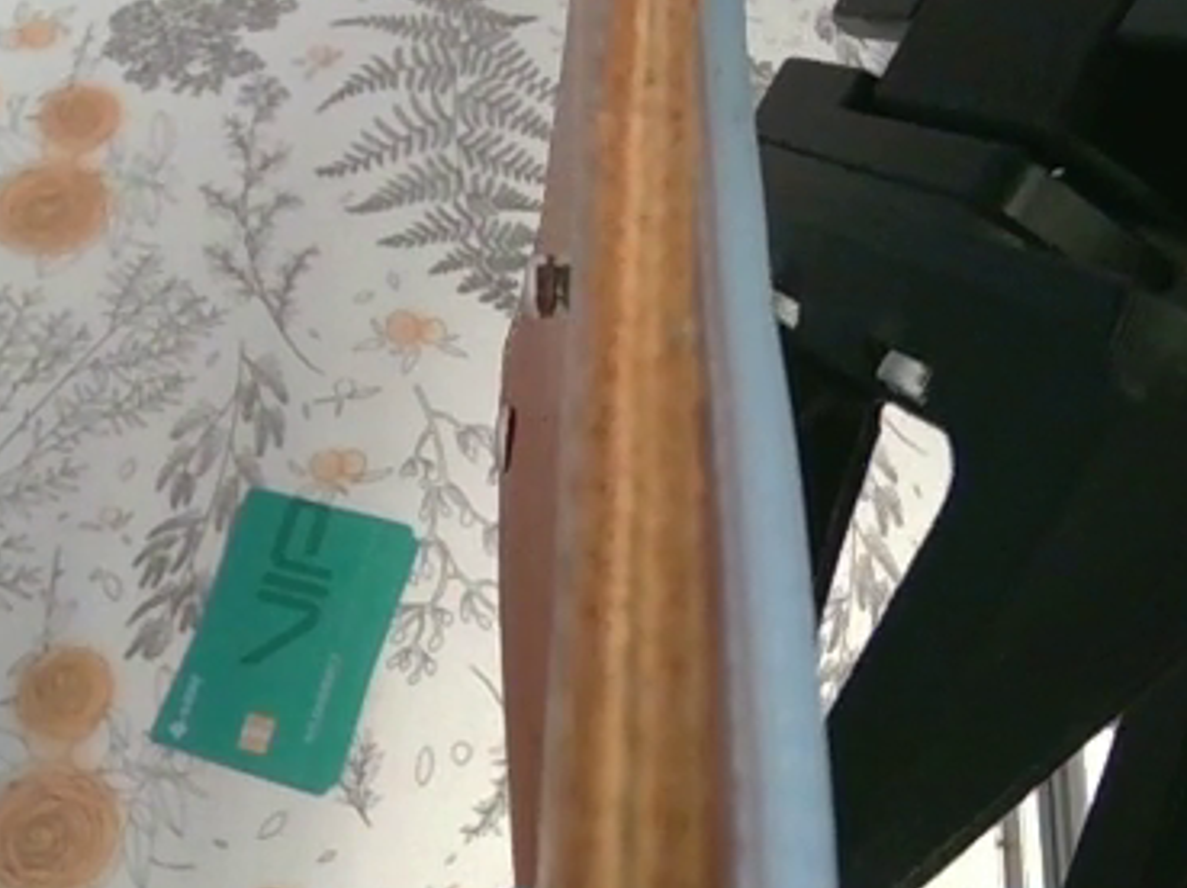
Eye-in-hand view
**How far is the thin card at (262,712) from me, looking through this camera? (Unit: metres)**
0.405 metres

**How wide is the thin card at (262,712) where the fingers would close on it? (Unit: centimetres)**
5.3 centimetres

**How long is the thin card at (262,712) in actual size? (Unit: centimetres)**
8.6 centimetres

